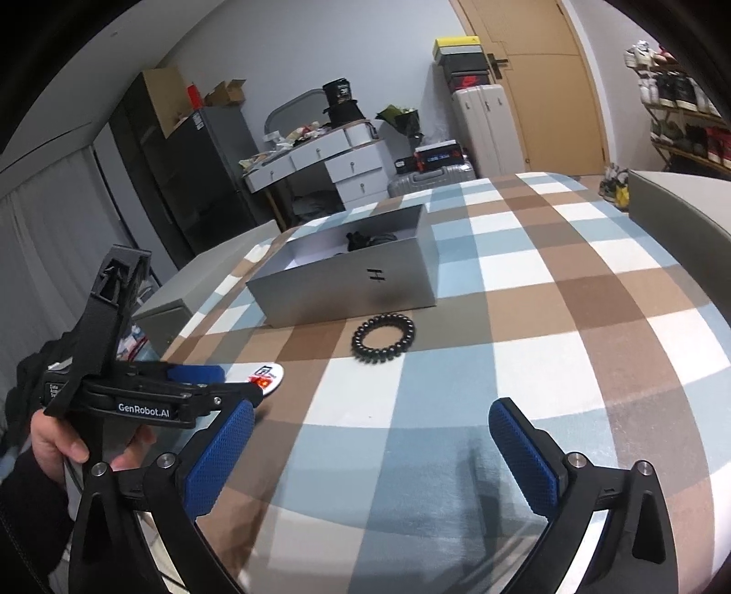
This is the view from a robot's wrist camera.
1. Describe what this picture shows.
Black gripper jaws with blue pads reach over a checked tabletop holding an open grey box and a dark beaded ring, while a hand holds another gripper device at the left and furniture, suitcases and a shoe rack fill the room behind.
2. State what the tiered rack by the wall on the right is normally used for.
It is normally used for storing shoes.
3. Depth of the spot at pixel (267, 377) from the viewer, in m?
0.230 m
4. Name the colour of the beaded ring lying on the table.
The beaded ring is black.
